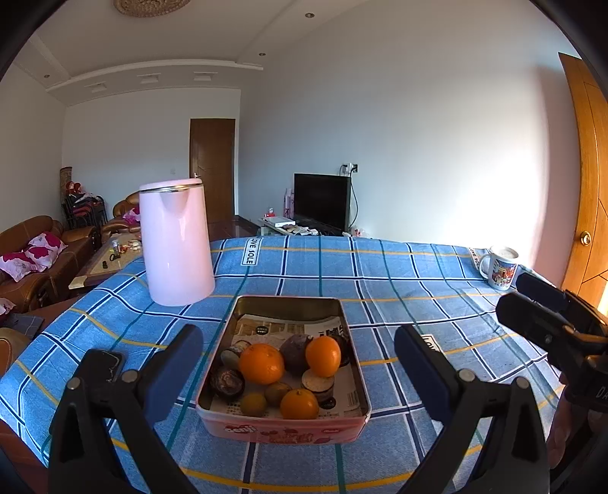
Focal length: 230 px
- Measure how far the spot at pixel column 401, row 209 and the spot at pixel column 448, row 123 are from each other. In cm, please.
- 70.0cm.
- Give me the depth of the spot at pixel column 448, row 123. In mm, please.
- 1002mm.
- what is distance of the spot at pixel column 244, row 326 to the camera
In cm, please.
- 32.5cm.
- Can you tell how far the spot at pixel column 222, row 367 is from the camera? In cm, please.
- 21.6cm.
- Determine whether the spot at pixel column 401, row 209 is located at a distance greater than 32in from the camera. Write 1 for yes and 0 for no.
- 1
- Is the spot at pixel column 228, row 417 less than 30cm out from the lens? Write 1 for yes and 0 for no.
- 1
